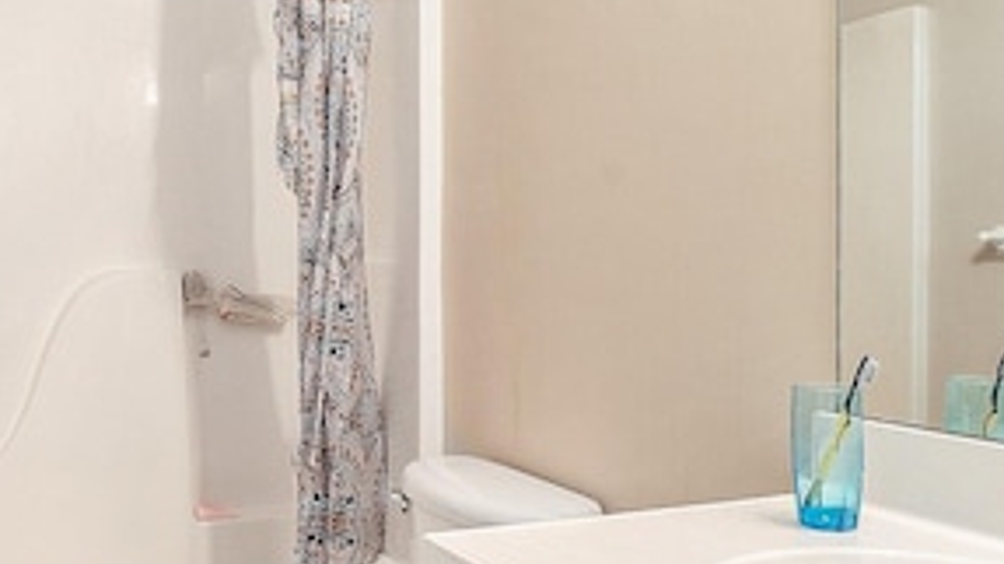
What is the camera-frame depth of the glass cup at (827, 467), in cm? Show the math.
Edges: (827, 385), (827, 532)
Real span parallel to the image plane ≈ 16.2 cm
Span in the image = 532 - 385 = 147 px
Focal length ≈ 1050 px
Depth = focal length · real span / span in the image = 1050 · 16.2 / 147 = 115.7 cm
